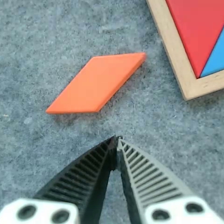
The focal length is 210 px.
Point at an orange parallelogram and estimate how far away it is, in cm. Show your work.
Location: (96, 83)
Opposite edges: (81, 69), (111, 97)
Span in the image = √((111 − 81)² + (97 − 69)²) = 41 px
Physical span ≈ 2.6 cm
Distance = focal length × physical span / span in the image = 210 × 2.6 / 41 = 13.3 cm
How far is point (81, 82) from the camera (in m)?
0.13
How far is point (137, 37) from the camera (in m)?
0.14
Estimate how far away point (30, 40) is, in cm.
15.3
